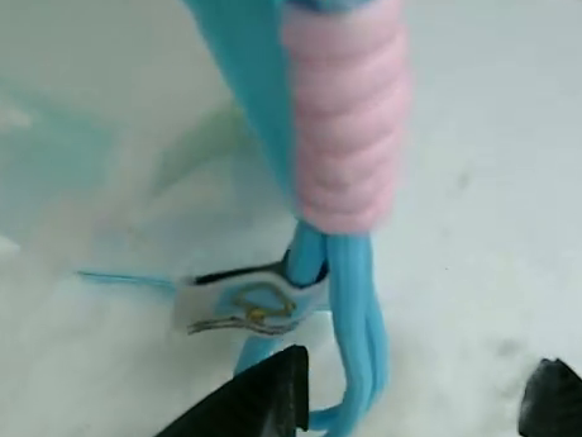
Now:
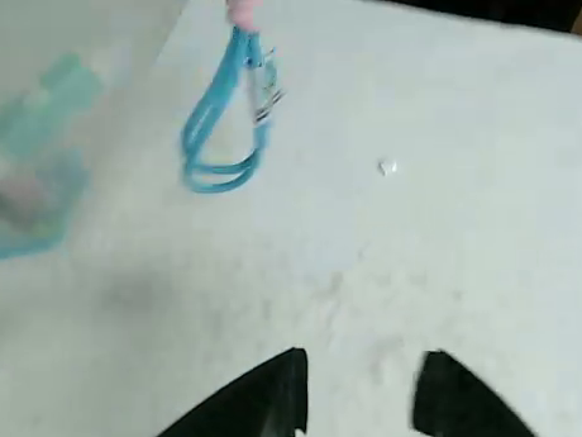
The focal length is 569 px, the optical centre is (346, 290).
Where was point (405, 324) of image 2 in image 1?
out of view
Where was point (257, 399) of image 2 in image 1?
on the gripper
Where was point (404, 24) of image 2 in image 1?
out of view
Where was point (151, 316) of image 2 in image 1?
[132, 364]
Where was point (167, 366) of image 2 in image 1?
out of view
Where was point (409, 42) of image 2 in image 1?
out of view
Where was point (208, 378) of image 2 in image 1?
out of view
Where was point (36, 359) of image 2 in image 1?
out of view
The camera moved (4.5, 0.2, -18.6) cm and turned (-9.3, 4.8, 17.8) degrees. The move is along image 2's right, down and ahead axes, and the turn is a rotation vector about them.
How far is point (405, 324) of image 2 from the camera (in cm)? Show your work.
Match in image 1: out of view, so can't triangulate
Estimated depth ≈ 38.0 cm
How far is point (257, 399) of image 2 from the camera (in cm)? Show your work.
Match in image 1: it moves with the camera, so can't triangulate
Estimated depth ≈ 11.7 cm
